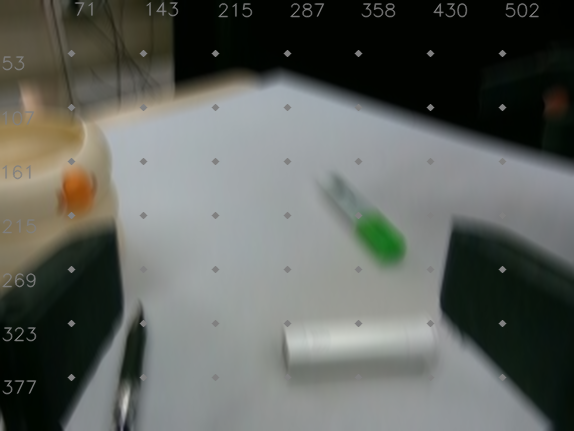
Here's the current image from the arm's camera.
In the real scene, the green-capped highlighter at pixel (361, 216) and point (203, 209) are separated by 139 millimeters, point to point.
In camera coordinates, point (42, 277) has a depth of 66 millimeters.
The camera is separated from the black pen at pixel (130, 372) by 202 millimeters.
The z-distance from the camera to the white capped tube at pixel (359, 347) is 227 millimeters.
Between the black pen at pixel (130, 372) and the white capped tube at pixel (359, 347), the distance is 129 millimeters.
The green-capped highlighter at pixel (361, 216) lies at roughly 336 millimeters from the camera.
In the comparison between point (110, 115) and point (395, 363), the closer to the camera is point (395, 363).
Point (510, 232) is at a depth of 375 millimeters.
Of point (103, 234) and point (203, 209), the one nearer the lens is point (103, 234).
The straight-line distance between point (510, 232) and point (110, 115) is 517 millimeters.
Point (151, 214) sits 331 millimeters from the camera.
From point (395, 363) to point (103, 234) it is 202 millimeters.
